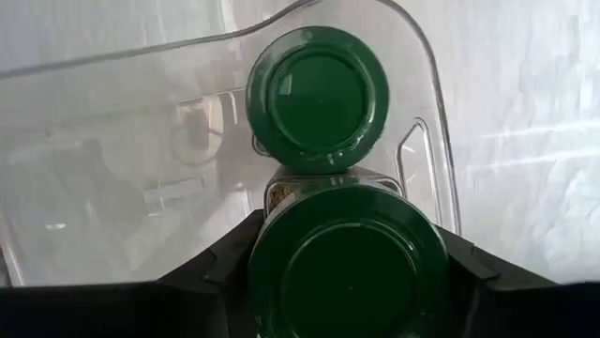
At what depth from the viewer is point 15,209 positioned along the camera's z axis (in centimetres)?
19.8

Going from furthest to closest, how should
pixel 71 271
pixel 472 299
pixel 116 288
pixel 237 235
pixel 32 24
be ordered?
pixel 71 271 → pixel 32 24 → pixel 237 235 → pixel 472 299 → pixel 116 288

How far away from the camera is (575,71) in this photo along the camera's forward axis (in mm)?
210

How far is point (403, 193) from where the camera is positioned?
0.214 metres

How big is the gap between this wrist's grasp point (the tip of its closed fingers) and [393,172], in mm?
117

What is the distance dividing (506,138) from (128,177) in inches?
10.27

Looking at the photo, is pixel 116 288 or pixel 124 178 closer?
pixel 116 288

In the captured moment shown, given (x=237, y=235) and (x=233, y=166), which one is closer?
(x=237, y=235)

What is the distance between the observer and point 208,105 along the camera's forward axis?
19.7 cm

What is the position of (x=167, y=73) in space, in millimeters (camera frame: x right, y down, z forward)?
(-87, -61, 192)

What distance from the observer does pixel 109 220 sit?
0.203m

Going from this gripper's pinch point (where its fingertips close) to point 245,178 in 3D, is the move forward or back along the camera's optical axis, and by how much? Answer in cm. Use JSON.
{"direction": "forward", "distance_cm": 9.6}

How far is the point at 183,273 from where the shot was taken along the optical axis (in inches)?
2.46

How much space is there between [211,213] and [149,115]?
0.075 metres

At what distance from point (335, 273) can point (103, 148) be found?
189 mm

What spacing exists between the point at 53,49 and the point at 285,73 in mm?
188

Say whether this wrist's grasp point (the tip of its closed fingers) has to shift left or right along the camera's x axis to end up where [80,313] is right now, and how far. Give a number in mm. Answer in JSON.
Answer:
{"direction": "left", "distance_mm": 37}

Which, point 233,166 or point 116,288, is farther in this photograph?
point 233,166

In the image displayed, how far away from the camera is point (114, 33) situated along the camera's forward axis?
0.187 meters

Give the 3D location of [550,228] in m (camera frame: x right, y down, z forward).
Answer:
(0.185, 0.044, 0.226)

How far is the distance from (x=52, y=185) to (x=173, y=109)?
0.309 ft

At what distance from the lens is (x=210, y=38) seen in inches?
7.51

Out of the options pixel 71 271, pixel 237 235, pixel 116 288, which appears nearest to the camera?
pixel 116 288

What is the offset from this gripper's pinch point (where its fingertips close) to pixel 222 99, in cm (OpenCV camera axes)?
(-6.3, -6.4, 8.8)

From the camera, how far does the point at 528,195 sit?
0.726 ft

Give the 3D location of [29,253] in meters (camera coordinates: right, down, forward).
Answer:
(-0.185, 0.056, 0.203)

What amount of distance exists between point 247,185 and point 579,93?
9.51 inches
